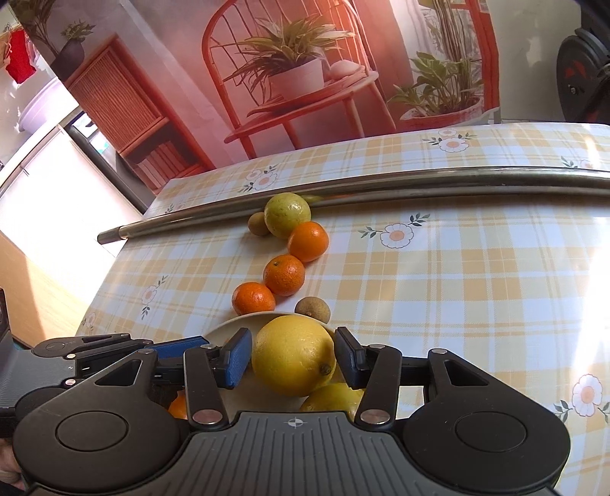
**How far does the spot at pixel <312, 316> lie from the point of view of this shot in centimeters?**
21.2 centimetres.

**The large yellow citrus at <292, 357> from the spot at pixel <231, 144>, distance in centimeters?**
71.0 centimetres.

**Are the camera and the spot at pixel <231, 144> separated by more than 120 centimetres? Yes or no?**
No.

**Report the depth value at the large yellow citrus at <292, 357>. (in centimeters)**
12.9 centimetres.

